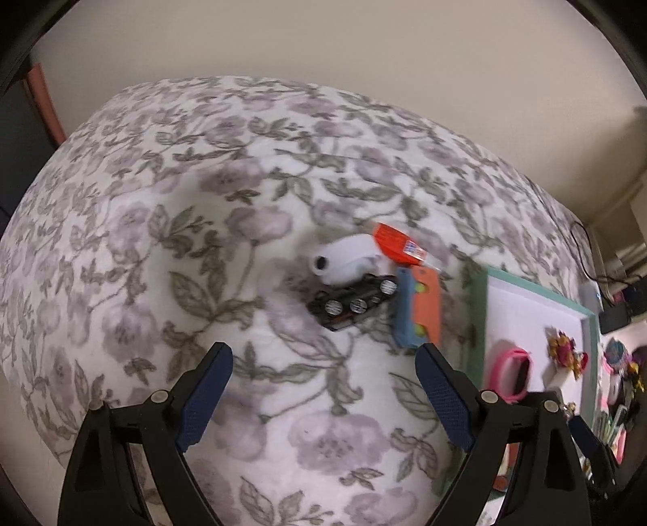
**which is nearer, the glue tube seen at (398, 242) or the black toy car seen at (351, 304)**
the black toy car

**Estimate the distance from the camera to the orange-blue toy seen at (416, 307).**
0.193m

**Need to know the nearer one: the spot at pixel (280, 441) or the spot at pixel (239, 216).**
the spot at pixel (280, 441)

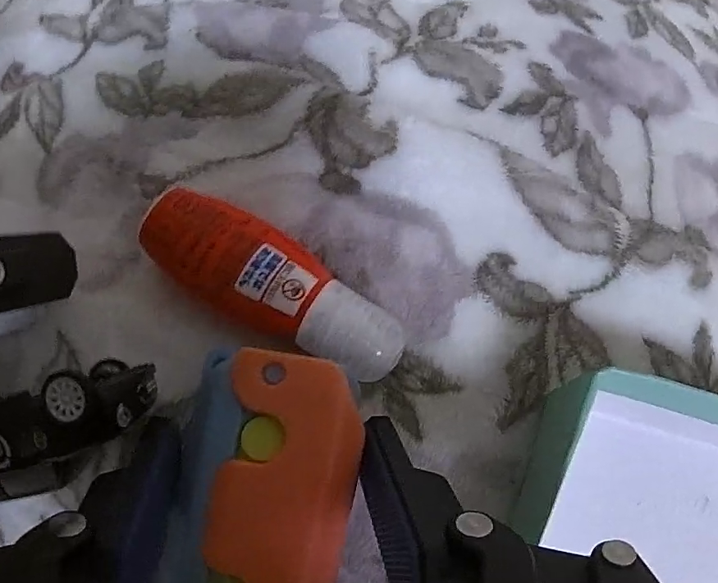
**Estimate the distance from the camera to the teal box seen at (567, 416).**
0.108m

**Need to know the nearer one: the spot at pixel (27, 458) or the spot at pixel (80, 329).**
the spot at pixel (27, 458)

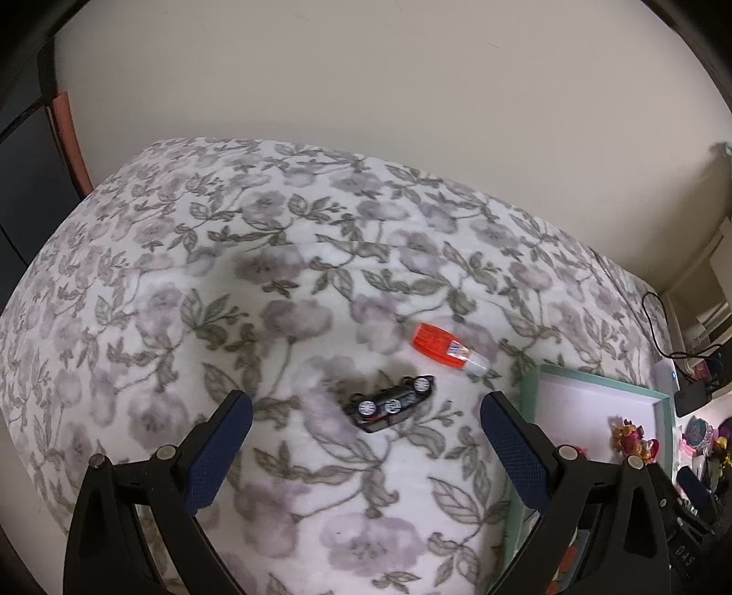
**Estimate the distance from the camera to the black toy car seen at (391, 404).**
0.192m

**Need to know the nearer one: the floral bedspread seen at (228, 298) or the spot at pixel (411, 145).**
the floral bedspread seen at (228, 298)

